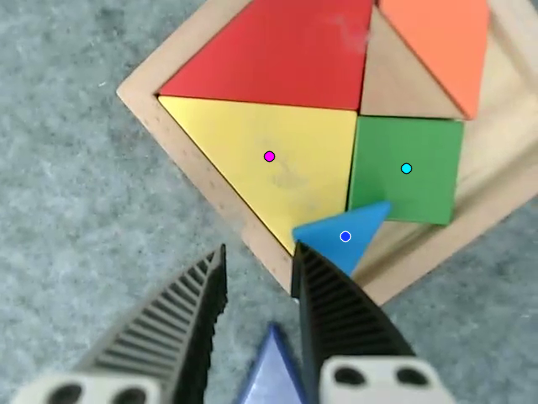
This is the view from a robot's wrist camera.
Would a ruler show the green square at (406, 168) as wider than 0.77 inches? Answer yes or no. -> yes
